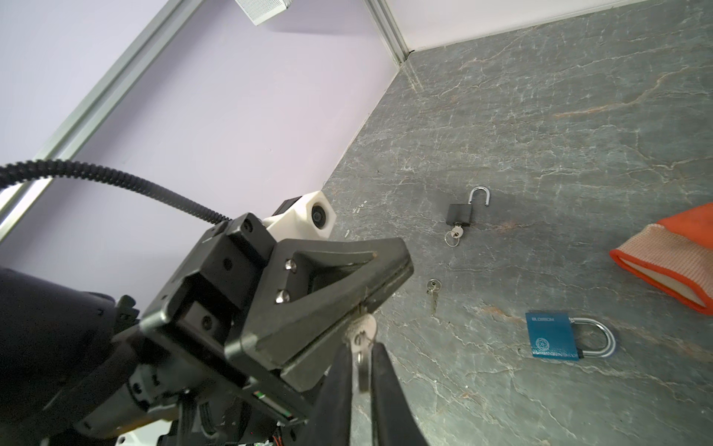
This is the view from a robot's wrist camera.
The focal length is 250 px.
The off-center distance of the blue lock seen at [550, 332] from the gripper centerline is 18.0 centimetres to the right.
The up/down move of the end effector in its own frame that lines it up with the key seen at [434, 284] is 14.1 centimetres down.
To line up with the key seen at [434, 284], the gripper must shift right.
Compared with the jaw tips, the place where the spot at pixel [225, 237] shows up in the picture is higher.
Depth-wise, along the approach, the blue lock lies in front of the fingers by 9.9 centimetres.
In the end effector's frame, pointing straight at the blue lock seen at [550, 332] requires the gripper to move down.
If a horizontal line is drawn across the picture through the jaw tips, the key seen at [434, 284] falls above it.
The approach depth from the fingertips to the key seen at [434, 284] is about 19.7 centimetres.
